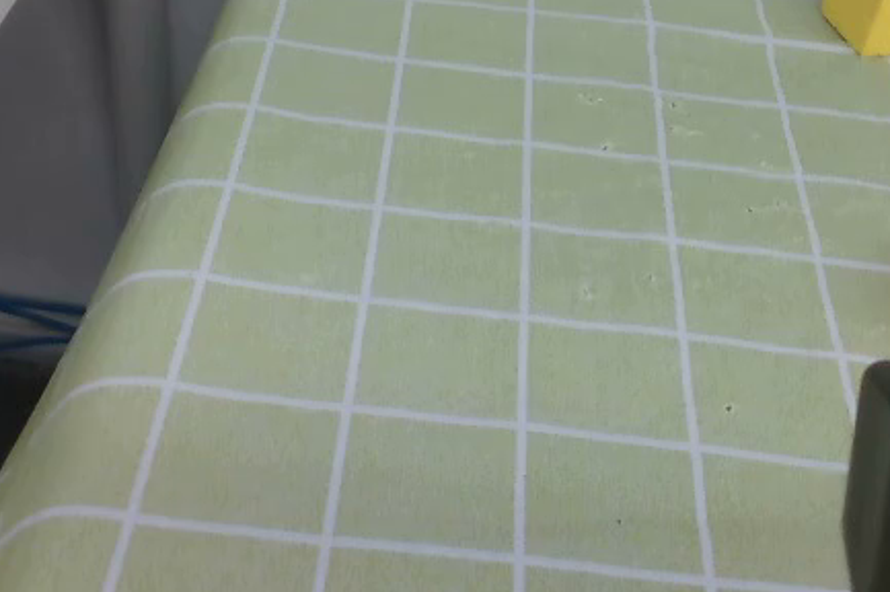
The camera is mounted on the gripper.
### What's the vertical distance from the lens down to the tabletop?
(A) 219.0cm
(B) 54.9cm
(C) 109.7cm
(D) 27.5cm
(D)

